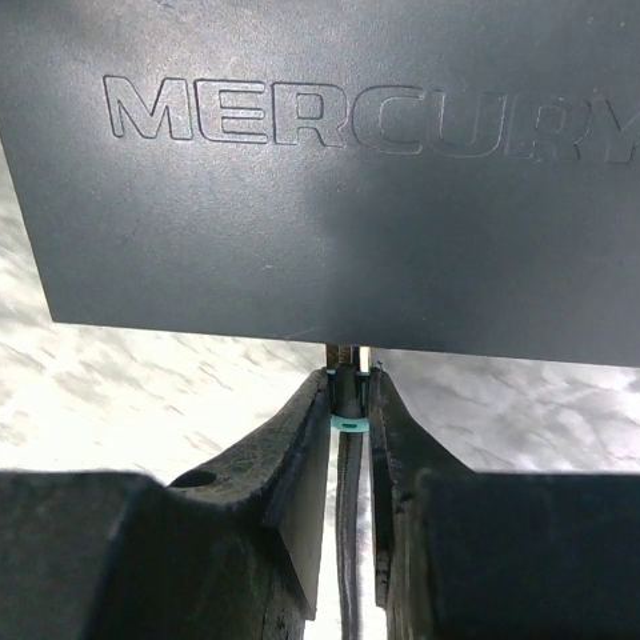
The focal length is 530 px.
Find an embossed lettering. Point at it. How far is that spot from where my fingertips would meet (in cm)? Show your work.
Where the fingertips would meet: pixel (349, 382), depth ~ 14.9 cm
Embossed lettering: pixel (126, 103), depth ~ 10.1 cm
Ahead = object depth - fingertip depth = 10.1 - 14.9 = -4.8 cm
Right of the fingertips ~ -4.2 cm
Down from the fingertips ~ -6.0 cm
Total distance = sqrt(ahead**2 + right**2 + down**2) = sqrt((-4.8)**2 + (-4.2)**2 + (-6.0)**2) = 8.8 cm
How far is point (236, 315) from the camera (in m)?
0.121
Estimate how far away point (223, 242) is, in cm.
11.3
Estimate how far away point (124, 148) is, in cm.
10.5
